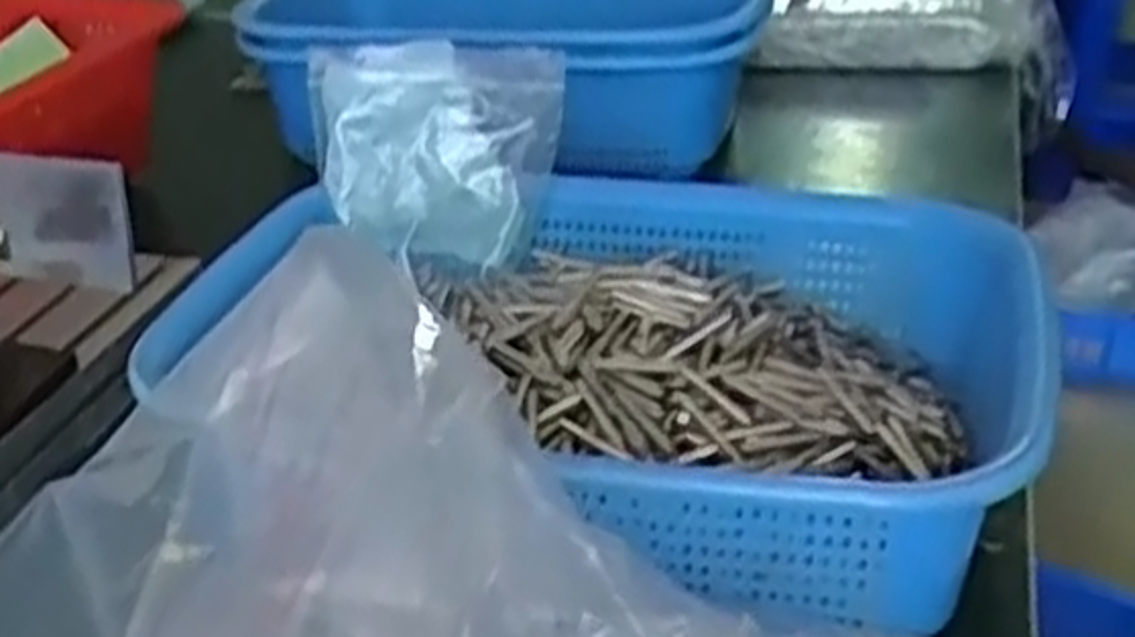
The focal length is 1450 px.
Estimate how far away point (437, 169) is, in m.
0.560
